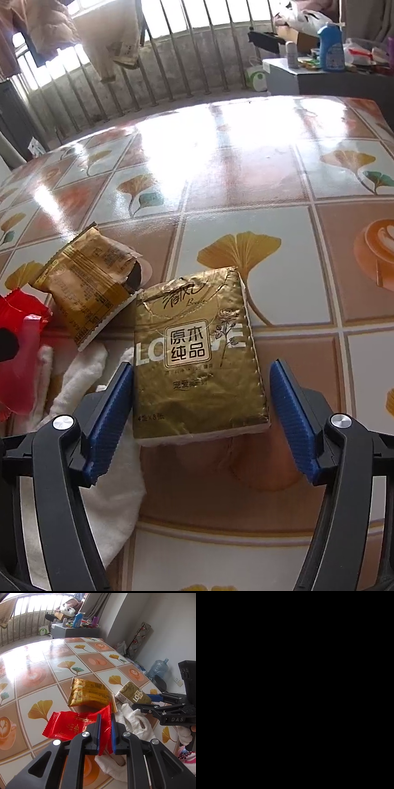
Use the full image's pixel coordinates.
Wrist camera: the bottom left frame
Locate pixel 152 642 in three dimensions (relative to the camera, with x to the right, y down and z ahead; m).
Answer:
(0.886, -0.821, 1.203)

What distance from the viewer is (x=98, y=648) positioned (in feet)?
1.16

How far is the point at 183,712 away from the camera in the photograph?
9.6cm

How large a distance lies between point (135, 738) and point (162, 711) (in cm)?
9.4

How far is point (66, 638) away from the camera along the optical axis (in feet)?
1.16

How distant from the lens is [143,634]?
3.768 feet

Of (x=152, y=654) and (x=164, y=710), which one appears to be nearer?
(x=164, y=710)

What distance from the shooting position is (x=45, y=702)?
5.78 inches

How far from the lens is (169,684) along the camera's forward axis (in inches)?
49.03

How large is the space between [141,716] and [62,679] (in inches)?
7.02

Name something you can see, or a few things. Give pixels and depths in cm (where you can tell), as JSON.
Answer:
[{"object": "white glove", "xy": [136, 718], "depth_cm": 15.6}, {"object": "grey cabinet", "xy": [74, 630], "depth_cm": 80.3}, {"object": "torn gold snack bag", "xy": [87, 694], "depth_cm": 15.6}, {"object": "red snack wrapper", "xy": [74, 725], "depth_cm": 11.3}, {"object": "gold tissue pack", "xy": [133, 694], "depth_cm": 18.3}, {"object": "water bottle", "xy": [158, 668]}]

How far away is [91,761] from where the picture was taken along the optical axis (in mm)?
103

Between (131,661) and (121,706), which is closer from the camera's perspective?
(121,706)

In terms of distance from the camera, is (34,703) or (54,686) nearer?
(34,703)

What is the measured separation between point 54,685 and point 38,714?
0.234 feet

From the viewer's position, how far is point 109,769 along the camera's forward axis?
0.317 ft

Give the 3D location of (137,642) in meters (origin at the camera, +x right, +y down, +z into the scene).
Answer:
(0.635, -0.802, 1.272)

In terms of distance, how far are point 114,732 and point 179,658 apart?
1640 mm
